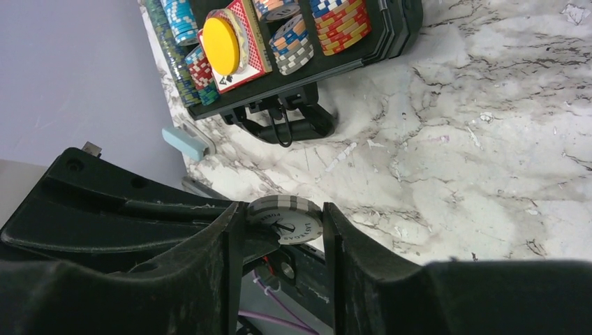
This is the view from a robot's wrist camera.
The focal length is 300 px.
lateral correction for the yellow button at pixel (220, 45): left
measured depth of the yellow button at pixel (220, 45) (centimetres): 26.7
